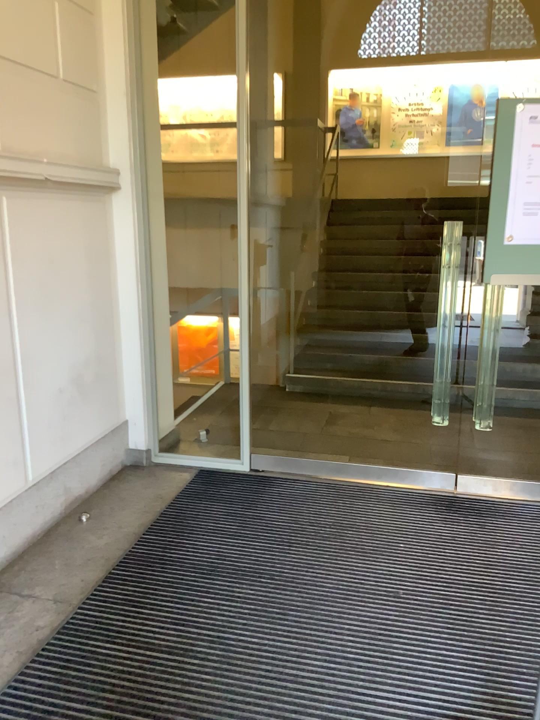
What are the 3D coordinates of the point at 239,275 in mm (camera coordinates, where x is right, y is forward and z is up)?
(-172, 3482, 441)

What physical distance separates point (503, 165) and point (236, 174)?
89.4 inches

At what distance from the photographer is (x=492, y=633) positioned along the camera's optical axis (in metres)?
2.30

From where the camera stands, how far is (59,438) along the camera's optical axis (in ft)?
10.2

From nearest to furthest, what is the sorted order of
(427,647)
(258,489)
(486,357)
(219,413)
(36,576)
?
(427,647), (36,576), (486,357), (258,489), (219,413)

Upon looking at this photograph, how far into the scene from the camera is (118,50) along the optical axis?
335 cm

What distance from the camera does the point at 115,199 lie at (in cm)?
356

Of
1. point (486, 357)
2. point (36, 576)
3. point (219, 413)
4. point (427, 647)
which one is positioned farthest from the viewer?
point (219, 413)

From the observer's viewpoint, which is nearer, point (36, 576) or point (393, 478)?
point (36, 576)

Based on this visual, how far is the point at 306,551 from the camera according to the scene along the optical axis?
2857 millimetres

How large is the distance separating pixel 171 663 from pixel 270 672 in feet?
1.15

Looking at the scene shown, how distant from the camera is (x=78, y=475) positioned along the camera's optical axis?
131 inches

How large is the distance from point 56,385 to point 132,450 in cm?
95

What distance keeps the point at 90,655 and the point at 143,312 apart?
6.81ft

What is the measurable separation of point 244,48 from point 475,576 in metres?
2.93

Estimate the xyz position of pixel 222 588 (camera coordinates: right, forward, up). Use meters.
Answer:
(-0.20, 2.57, -1.00)

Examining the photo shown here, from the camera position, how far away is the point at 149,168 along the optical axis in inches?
145

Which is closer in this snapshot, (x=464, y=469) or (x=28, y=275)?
(x=28, y=275)

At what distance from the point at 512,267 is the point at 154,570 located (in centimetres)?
205

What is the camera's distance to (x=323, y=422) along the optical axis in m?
4.70

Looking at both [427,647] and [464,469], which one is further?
[464,469]

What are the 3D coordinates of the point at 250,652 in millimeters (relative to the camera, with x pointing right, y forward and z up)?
(-67, 2193, -1092)

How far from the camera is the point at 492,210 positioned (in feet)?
4.40
